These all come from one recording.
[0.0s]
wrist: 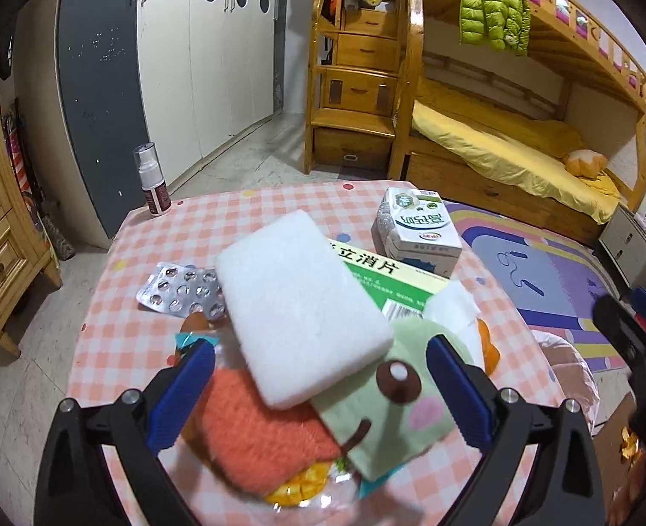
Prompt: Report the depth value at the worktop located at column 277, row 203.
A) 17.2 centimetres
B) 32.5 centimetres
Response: B)

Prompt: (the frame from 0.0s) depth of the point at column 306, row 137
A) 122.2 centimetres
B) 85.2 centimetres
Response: A)

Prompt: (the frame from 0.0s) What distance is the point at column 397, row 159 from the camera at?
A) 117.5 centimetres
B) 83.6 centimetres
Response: A)

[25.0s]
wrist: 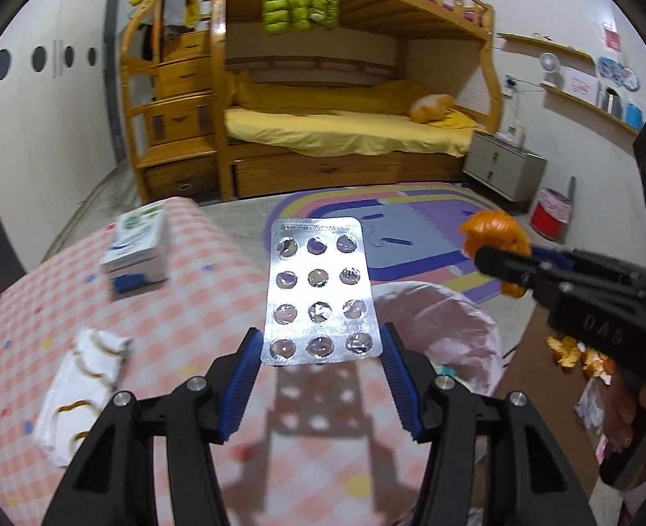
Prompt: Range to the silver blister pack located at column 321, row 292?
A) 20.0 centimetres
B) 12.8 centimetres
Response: B)

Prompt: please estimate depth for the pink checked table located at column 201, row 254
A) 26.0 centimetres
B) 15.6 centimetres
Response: A)

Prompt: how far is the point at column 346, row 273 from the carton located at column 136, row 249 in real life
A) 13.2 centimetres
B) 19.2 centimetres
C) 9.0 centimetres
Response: B)

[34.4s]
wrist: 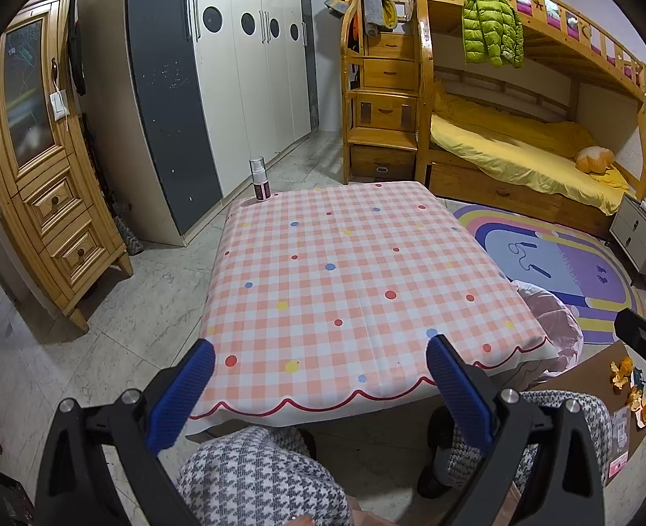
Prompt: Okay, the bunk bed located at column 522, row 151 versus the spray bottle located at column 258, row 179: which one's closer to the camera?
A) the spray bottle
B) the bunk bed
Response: A)

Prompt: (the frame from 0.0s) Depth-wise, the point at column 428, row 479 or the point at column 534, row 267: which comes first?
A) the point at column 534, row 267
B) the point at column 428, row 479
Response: B)

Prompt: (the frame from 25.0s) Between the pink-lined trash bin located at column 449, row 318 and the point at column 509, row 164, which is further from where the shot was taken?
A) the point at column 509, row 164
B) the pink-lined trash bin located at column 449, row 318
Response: A)

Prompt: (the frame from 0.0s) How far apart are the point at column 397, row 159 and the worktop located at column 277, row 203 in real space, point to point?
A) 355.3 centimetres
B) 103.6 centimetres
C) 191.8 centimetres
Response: B)

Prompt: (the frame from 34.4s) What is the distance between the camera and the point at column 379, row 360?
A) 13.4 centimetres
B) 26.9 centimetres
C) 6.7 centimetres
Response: B)

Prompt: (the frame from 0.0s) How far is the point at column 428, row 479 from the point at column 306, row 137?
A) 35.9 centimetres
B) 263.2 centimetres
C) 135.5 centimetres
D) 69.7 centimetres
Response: C)

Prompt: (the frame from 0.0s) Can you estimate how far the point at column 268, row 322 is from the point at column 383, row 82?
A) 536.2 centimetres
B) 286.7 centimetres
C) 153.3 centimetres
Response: C)

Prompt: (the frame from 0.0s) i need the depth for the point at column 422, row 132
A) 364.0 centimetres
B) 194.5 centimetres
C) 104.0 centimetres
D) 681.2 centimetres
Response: C)

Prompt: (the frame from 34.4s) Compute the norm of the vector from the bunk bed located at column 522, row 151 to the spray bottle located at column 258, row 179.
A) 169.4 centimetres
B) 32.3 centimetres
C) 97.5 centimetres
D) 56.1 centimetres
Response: A)

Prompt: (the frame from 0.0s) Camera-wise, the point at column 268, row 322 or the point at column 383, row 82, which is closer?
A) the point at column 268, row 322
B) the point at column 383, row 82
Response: A)

